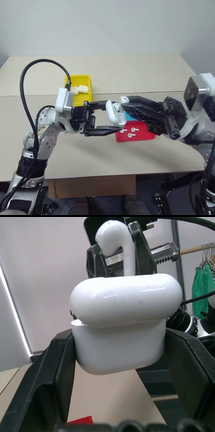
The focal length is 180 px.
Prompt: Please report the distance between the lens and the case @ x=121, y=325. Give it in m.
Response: Roughly 0.079 m.

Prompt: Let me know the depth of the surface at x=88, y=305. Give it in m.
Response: I'd say 0.070 m.

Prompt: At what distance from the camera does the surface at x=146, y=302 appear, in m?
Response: Estimated at 0.073 m.

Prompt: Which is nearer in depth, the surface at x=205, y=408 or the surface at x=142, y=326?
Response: The surface at x=205, y=408.

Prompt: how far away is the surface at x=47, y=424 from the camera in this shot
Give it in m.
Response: 0.064 m.

